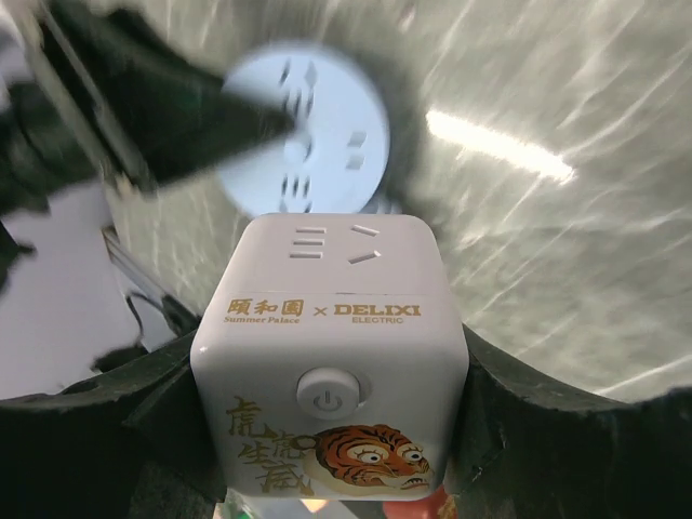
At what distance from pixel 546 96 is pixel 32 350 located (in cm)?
88.3

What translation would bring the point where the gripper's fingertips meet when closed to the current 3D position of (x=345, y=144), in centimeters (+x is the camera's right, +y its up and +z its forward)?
(0.0, 8.0, 8.3)

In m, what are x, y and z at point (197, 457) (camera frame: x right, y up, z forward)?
(-0.035, -0.044, 0.094)

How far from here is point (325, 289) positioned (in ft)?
0.315

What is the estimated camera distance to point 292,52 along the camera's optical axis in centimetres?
21.6

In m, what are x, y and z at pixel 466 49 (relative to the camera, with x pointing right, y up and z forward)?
(0.054, 0.100, 0.203)

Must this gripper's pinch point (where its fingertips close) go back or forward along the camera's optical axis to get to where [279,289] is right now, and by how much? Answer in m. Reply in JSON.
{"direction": "back", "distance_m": 0.053}

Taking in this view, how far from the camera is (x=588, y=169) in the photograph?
0.190 m

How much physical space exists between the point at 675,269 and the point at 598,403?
16.1cm

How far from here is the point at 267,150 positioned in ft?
0.771

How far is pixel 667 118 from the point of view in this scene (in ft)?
0.538

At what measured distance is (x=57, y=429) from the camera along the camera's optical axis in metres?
0.050

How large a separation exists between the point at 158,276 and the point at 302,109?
1.674 feet

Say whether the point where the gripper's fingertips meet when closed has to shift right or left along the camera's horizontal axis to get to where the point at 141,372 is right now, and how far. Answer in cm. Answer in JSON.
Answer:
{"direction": "left", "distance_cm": 3.7}

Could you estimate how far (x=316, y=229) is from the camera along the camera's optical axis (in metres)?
0.119

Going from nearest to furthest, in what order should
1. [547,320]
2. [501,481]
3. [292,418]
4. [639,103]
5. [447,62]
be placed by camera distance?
[501,481] → [292,418] → [639,103] → [447,62] → [547,320]

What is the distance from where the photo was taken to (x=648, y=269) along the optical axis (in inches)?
7.54

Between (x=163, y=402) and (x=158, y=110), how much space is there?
184mm

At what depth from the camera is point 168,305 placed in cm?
63.7

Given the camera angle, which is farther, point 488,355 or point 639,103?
point 639,103

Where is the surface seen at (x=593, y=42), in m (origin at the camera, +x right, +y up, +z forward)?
(0.096, 0.086, 0.169)

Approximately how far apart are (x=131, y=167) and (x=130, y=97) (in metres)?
0.035

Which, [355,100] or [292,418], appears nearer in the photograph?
[292,418]

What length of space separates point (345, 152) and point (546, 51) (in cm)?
10.7

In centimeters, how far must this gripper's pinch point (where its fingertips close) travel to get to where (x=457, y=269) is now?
13.4

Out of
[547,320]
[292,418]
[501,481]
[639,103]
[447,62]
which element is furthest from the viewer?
[547,320]

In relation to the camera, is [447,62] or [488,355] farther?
[447,62]
